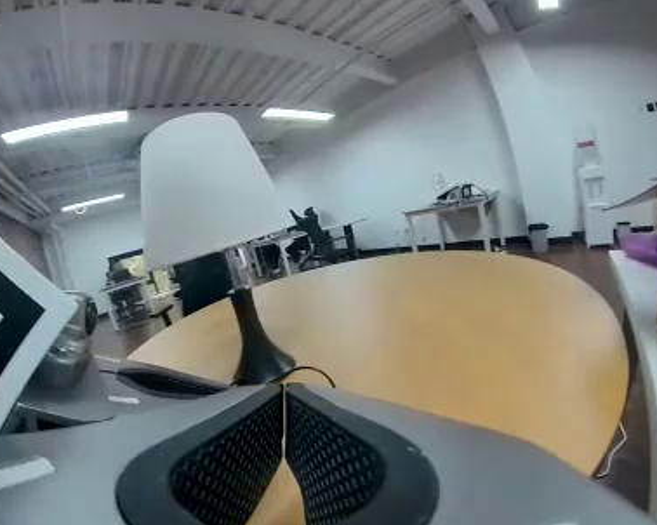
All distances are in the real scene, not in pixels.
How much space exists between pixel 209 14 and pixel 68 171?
3.59 metres

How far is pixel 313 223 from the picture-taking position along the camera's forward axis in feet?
10.59

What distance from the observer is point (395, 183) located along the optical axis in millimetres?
4189

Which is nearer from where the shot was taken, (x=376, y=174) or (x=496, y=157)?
(x=496, y=157)

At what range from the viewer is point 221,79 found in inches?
108.10

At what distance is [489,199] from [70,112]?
5.12 metres

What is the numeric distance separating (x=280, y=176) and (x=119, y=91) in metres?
3.97

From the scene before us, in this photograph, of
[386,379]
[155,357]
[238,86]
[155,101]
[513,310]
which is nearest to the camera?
[386,379]

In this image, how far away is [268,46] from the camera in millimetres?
2065

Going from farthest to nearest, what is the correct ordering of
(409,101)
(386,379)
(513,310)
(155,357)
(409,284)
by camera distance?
1. (409,101)
2. (409,284)
3. (155,357)
4. (513,310)
5. (386,379)

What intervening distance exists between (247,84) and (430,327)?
12.958ft

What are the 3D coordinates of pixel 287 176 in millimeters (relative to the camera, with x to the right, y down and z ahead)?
(-891, -1952, 5677)

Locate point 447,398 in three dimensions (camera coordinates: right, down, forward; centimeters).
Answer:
(12.9, 14.3, 25.6)

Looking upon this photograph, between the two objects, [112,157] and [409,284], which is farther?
[112,157]

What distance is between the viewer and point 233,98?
10.934ft

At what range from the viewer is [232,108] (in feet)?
11.63

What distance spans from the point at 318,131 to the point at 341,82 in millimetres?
1130

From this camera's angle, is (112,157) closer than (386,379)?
No

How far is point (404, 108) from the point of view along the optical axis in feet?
11.99

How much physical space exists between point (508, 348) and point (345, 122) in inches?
189.58

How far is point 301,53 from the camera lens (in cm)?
234.4

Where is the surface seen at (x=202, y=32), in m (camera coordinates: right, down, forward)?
(-0.995, -1.978, 1.602)

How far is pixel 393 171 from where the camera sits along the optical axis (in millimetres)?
4132
